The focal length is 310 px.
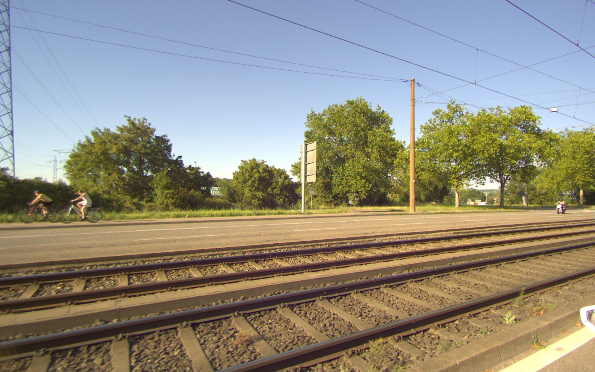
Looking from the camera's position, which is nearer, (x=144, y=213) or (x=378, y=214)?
(x=144, y=213)

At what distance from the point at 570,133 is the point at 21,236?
79.2 m

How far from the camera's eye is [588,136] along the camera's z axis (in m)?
52.4

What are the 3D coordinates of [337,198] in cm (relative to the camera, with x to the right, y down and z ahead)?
(558, 142, 4523)

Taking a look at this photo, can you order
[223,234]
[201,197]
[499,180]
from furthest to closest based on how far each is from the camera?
[499,180]
[201,197]
[223,234]

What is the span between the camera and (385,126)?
4241 cm

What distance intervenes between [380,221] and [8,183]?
22766mm

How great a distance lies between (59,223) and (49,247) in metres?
7.57

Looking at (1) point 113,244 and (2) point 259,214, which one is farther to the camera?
(2) point 259,214

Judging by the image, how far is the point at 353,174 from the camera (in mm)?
43280

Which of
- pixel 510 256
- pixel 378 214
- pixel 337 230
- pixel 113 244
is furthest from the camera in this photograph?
pixel 378 214

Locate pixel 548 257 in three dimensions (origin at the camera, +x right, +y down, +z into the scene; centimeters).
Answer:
(665, 177, 815)

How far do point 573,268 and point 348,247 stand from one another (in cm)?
499

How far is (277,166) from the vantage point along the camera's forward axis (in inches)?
2154

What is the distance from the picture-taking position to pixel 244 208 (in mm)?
27723

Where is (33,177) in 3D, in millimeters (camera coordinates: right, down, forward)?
(-17610, -698, 20181)

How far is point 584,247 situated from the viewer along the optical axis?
963 centimetres

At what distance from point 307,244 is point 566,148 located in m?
65.7

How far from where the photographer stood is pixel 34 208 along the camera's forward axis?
51.6 feet

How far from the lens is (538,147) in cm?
3909

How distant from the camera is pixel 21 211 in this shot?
1639 cm

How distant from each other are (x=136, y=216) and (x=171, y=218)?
3210 millimetres

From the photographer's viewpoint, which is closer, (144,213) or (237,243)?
(237,243)
